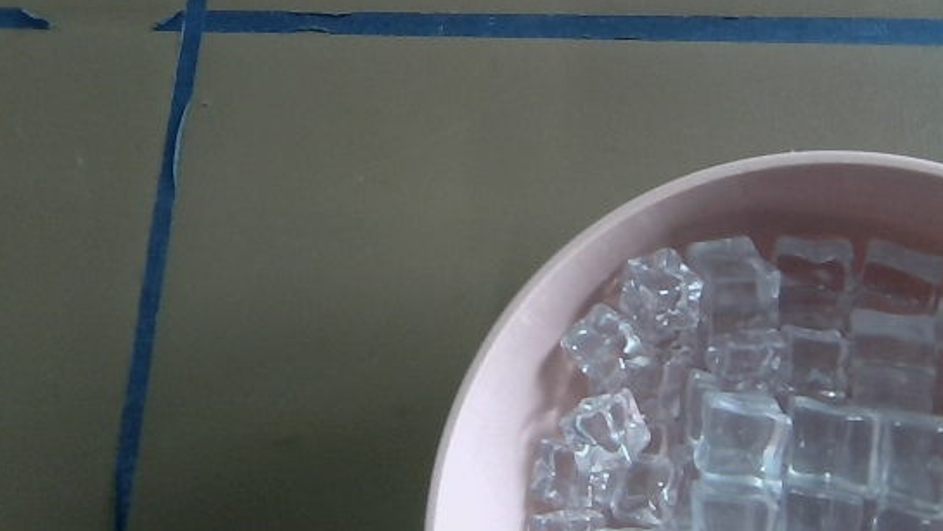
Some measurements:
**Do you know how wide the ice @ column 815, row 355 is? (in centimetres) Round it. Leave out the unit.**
2

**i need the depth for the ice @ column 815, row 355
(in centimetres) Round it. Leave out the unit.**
24

